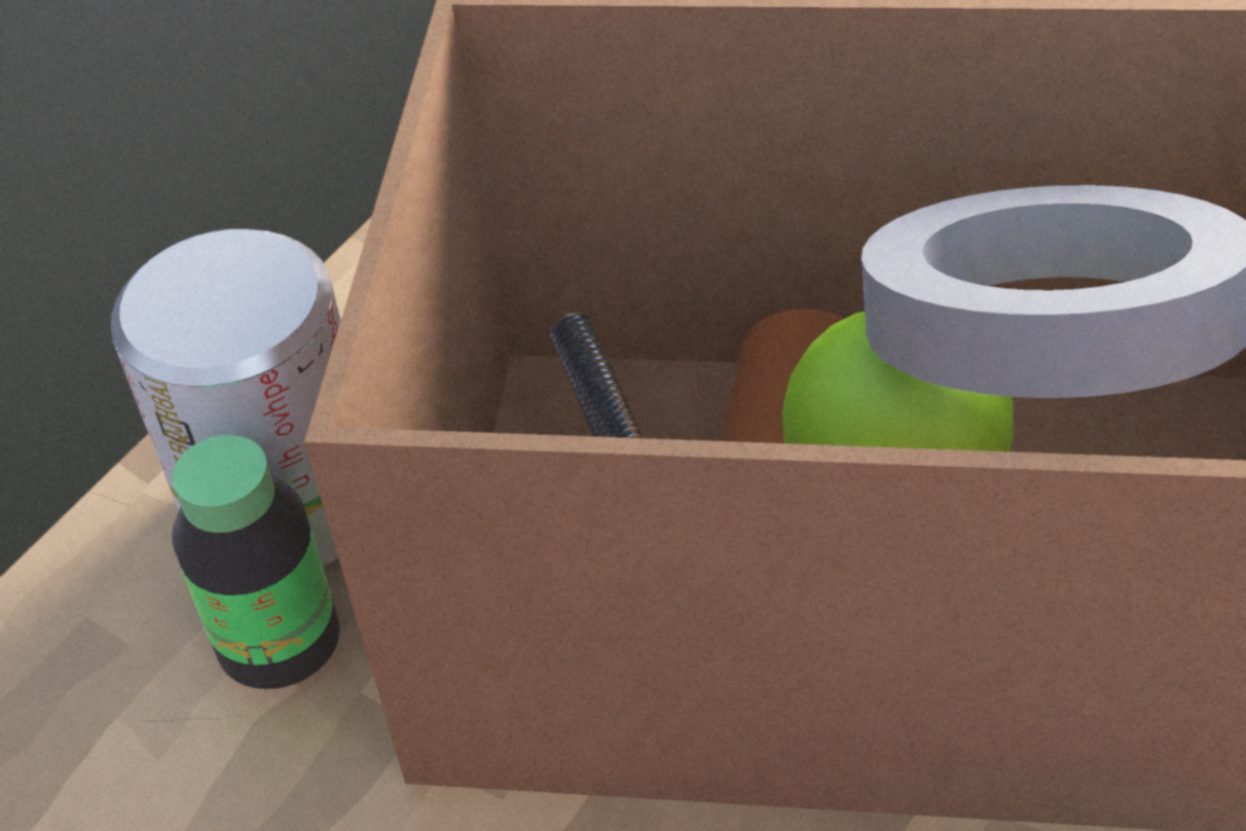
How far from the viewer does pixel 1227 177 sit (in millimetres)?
647

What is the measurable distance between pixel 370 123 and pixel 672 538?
0.876 m

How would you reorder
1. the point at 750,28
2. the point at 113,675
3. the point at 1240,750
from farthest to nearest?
the point at 113,675 > the point at 750,28 > the point at 1240,750

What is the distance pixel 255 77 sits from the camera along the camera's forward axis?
3.970 ft

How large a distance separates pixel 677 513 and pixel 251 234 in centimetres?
22.1

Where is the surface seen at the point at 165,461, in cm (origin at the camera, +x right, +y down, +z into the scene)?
(-15.7, 1.6, 65.3)

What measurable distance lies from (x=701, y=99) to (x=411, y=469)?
0.674 ft

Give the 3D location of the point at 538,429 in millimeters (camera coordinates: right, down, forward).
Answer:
(-32, 5, 725)

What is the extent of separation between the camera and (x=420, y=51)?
1.355 meters

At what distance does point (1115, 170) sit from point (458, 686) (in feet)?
0.931

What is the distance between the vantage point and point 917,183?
664 mm

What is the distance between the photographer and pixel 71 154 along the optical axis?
109.4cm

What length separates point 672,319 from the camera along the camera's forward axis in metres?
0.728

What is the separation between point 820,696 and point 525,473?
0.124 meters

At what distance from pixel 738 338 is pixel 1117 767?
234 mm

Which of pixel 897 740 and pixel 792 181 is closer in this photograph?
pixel 897 740

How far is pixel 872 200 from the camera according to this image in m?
0.672

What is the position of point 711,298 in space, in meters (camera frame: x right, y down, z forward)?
(0.033, -0.044, 0.717)

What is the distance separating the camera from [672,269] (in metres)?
0.708

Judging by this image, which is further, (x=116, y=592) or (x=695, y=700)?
(x=116, y=592)

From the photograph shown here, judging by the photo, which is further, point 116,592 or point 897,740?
point 116,592

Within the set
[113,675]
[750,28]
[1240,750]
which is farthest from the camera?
[113,675]

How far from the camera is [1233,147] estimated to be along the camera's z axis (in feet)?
2.091
